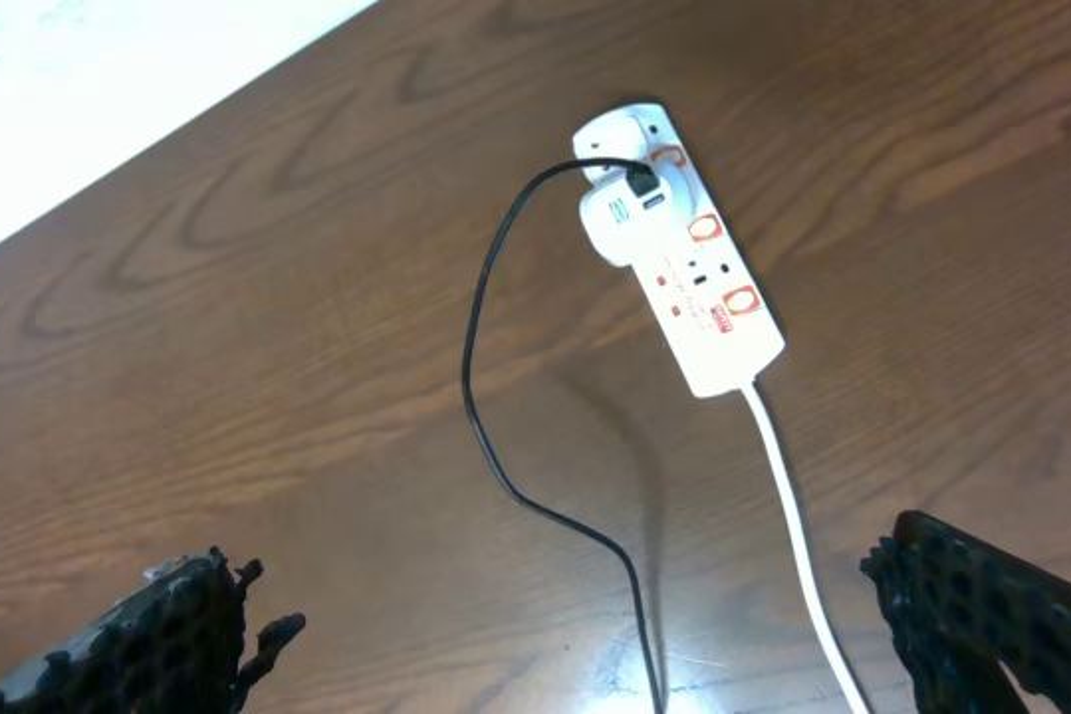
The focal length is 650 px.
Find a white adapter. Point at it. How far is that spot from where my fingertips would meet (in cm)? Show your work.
Where the fingertips would meet: at (536, 590), depth ≈ 9.5 cm
White adapter: at (655, 227), depth ≈ 40.0 cm
Forward = object depth − fingertip depth = 40.0 − 9.5 = 30.5 cm
Right of the fingertips ≈ 7.3 cm
Down from the fingertips ≈ -11.3 cm
Total distance = √(forward² + right² + down²) = √(30.5² + 7.3² + (-11.3)²) = 33.3 cm
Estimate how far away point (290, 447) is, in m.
0.521
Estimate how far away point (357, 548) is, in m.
0.494
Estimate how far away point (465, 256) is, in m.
0.496
